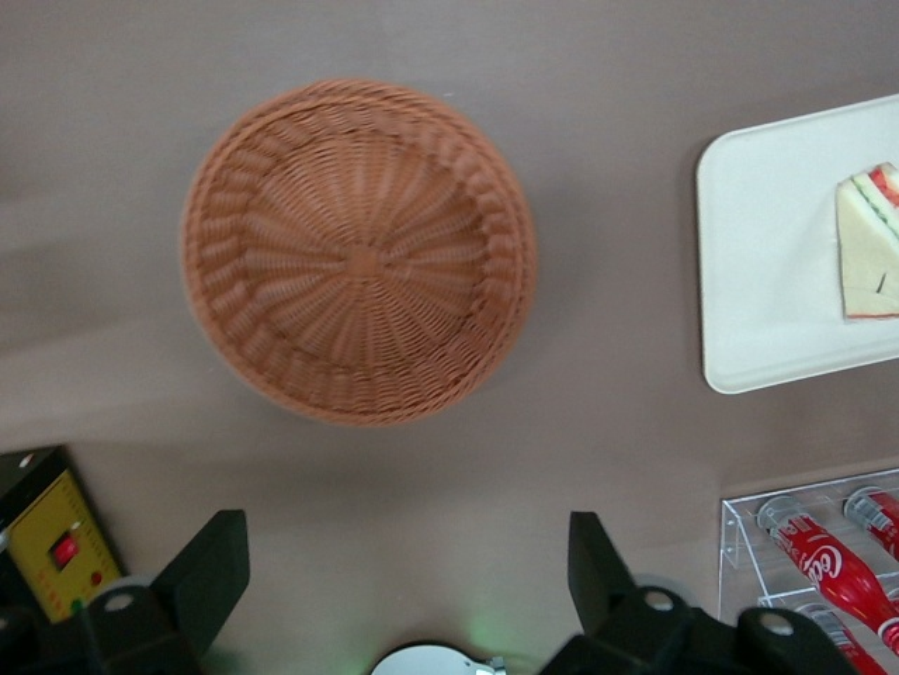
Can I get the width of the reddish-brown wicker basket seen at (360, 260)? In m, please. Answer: 0.287 m
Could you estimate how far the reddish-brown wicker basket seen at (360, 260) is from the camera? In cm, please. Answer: 49.2 cm
